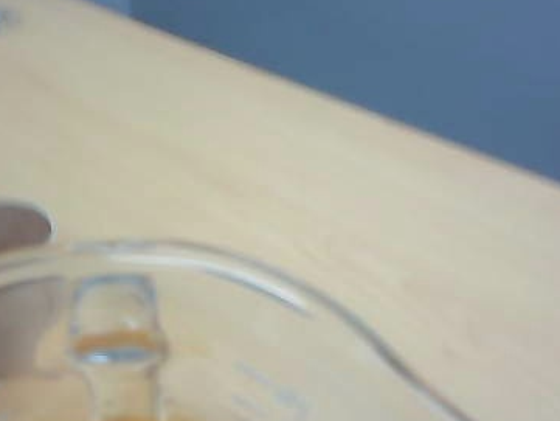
> Which one's further back, the point at [70, 50] or the point at [531, 274]?
A. the point at [531, 274]
B. the point at [70, 50]
B.
> the depth at the point at [470, 66]?
A. 3.640 metres
B. 1.721 metres
B.
> As seen in the photo, which lies farther from the camera: the point at [424, 334] or the point at [525, 106]?
A. the point at [525, 106]
B. the point at [424, 334]
A.
